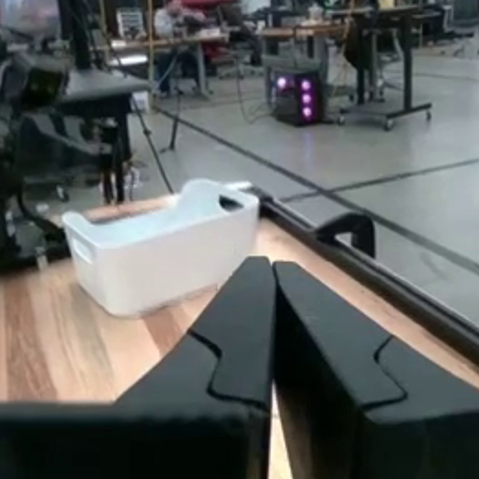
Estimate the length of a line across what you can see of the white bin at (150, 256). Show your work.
True size ≈ 20.3 cm
Edges: (75, 271), (256, 223)
Size in the image = √((256 - 75)² + (271 - 223)²) = 187 px
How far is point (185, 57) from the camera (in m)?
6.19
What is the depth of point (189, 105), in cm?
634.9
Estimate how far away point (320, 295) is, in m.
0.09
